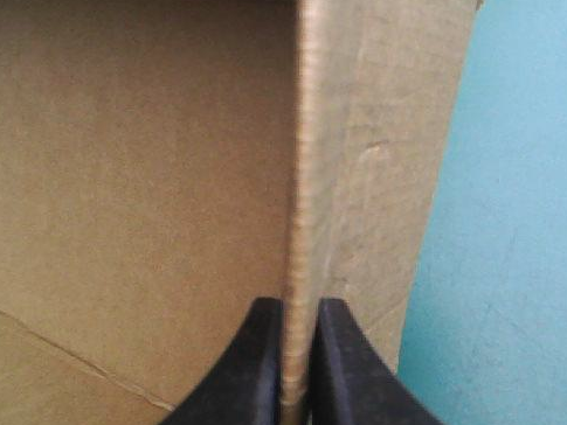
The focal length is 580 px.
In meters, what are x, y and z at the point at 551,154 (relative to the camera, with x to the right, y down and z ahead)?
(0.187, -0.041, 0.402)

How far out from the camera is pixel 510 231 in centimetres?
39.0

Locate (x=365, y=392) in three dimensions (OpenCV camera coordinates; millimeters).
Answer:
(12, 26, 84)

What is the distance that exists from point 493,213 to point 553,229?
0.126 feet

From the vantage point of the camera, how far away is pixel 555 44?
0.433 meters

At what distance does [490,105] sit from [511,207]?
0.083 m

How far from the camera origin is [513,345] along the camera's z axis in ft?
1.196

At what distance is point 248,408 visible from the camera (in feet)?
0.262

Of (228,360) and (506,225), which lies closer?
(228,360)

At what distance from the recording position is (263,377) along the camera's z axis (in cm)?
8.8

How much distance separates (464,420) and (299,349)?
288mm

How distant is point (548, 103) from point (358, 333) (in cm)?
37.6

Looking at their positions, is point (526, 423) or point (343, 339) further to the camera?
point (526, 423)

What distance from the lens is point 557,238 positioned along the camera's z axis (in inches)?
14.98

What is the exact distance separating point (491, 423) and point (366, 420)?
0.312m

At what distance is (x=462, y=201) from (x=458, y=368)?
0.114m

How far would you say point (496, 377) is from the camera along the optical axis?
36.0cm

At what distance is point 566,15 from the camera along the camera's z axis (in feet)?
1.442

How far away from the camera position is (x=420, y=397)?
367 millimetres

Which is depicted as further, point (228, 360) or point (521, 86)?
point (521, 86)

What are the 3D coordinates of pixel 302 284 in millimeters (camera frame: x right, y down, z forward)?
(3, 13, 105)
